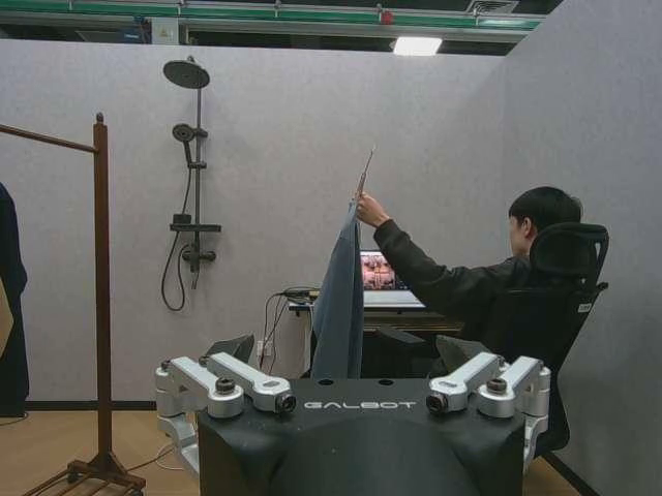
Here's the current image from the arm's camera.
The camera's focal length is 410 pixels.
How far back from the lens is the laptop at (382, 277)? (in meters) 2.203 meters
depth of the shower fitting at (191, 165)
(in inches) 89.4 inches
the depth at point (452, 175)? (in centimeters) 239.8 centimeters
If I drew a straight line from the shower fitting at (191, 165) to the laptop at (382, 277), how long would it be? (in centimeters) 123.1 centimeters
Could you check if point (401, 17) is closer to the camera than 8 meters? yes
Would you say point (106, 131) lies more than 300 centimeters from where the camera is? no
